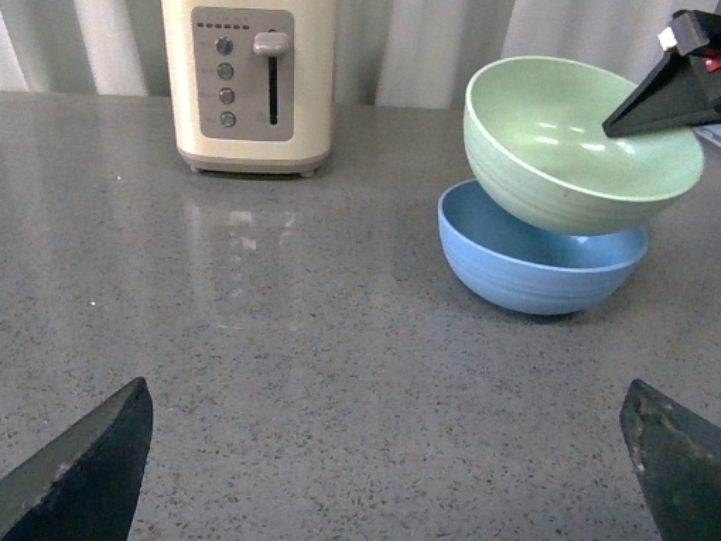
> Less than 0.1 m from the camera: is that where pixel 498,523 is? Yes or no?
No.
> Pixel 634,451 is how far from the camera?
Close to 0.100 m.
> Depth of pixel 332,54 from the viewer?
Approximately 0.501 m.
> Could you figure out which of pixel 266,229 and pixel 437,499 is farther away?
Probably pixel 266,229.
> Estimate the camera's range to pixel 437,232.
I'd estimate 0.479 m.
